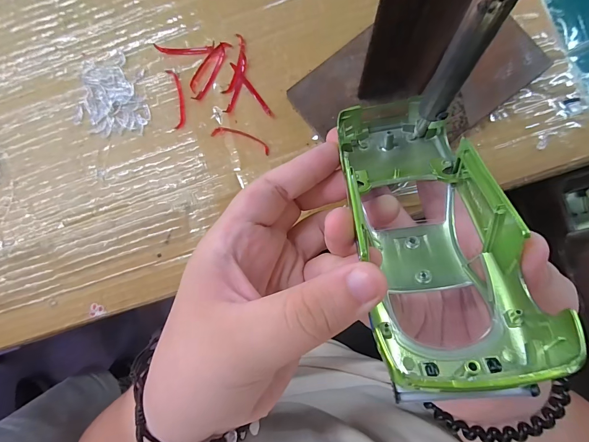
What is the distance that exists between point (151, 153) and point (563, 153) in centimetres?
29.3

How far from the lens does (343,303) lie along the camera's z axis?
0.10 m

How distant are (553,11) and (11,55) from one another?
16.10 inches

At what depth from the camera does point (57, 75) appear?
249 mm

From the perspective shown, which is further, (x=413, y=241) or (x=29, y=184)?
(x=29, y=184)

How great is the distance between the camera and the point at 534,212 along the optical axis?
330mm

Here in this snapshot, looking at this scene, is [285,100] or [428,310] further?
[285,100]

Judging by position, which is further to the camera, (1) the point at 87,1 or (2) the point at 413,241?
(1) the point at 87,1

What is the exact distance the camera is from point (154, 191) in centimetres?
23.6

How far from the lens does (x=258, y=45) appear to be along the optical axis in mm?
238

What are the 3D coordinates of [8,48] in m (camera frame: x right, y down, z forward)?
(-0.226, -0.136, 0.251)

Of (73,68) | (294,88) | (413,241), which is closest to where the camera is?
(413,241)

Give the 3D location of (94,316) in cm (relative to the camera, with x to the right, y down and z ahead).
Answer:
(-15.0, 7.2, 23.5)

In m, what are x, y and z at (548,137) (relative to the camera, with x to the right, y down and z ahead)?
(0.174, -0.057, 0.217)

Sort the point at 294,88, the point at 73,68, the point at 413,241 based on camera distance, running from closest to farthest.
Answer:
the point at 413,241 < the point at 294,88 < the point at 73,68

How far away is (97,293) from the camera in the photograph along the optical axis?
0.769ft

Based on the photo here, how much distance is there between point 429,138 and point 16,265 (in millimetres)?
299

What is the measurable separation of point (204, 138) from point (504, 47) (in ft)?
0.71

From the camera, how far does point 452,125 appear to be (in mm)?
214

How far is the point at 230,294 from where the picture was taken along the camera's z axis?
12.7cm

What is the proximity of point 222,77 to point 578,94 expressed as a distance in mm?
252

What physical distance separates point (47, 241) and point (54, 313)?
5.4cm

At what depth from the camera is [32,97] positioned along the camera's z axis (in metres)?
0.25
